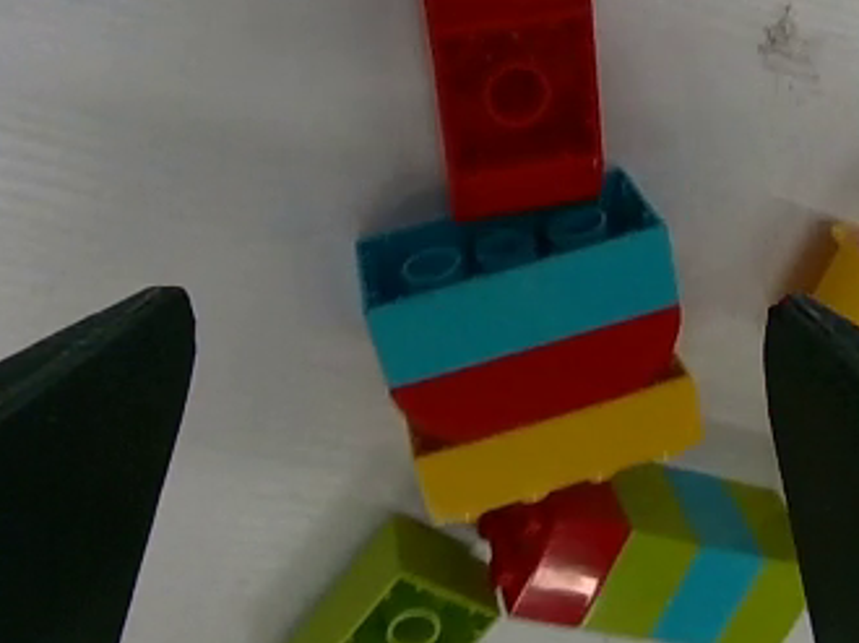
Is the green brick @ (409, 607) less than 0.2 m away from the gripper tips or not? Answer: Yes
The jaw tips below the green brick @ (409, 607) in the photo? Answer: No
